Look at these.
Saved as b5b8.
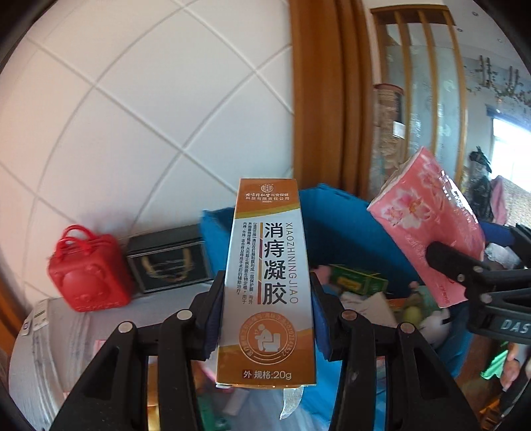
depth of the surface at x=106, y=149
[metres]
0.475
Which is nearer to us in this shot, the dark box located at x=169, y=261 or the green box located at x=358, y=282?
green box
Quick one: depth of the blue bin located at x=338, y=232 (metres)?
0.610
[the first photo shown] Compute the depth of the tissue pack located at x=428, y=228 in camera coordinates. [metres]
0.105
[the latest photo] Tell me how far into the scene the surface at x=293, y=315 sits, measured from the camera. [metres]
0.089
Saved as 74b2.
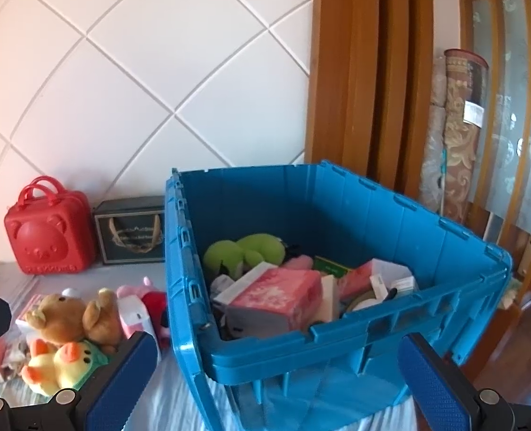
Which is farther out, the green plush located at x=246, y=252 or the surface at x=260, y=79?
surface at x=260, y=79
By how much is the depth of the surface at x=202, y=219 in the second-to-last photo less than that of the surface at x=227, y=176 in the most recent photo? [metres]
0.232
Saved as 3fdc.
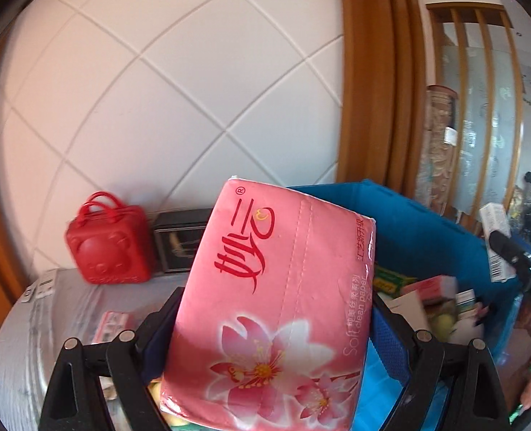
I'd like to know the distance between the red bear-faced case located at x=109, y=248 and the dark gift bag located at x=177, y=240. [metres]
0.216
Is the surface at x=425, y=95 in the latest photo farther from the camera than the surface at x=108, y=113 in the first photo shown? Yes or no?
Yes.
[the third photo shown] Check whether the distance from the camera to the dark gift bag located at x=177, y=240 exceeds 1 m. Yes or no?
No.
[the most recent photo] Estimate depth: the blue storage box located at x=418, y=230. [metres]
0.459
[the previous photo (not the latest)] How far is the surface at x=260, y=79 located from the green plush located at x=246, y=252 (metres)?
0.577
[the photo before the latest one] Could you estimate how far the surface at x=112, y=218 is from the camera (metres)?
0.756
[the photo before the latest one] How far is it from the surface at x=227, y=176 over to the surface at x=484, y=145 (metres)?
1.193
